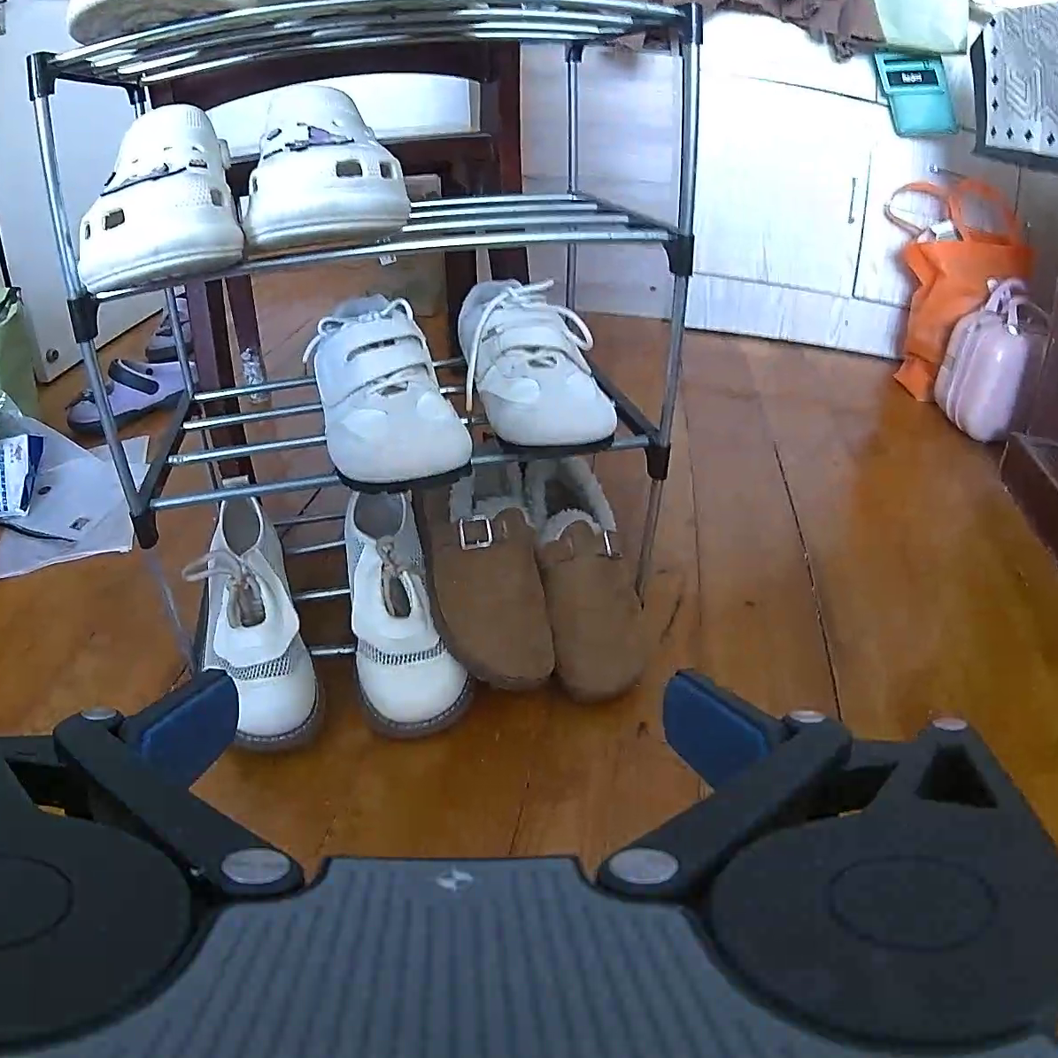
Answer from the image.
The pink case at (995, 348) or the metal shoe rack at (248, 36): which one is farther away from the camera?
The more distant is the pink case.
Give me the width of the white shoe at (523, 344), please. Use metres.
About 0.104 m across.
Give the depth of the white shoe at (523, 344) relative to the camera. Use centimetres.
Roughly 55.1 cm.
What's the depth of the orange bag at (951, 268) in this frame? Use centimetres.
Close to 91.3 cm.
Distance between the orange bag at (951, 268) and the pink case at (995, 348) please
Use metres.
~0.205 m
